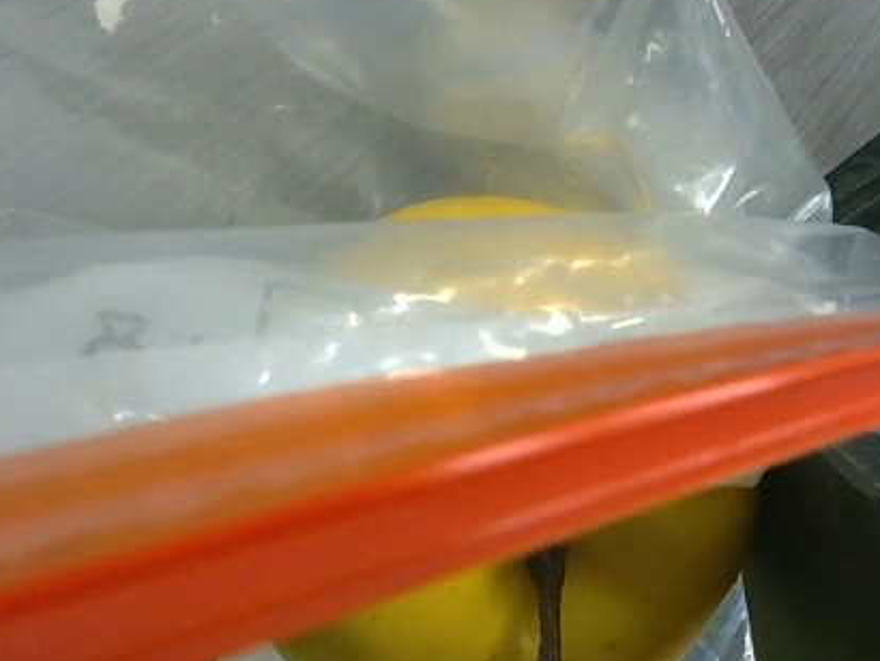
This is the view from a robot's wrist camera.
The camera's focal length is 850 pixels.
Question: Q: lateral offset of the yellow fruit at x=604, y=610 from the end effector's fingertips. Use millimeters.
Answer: right by 15 mm

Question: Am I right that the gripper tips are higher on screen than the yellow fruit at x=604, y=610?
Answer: yes

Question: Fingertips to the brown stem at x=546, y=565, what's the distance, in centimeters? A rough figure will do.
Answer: 6 cm

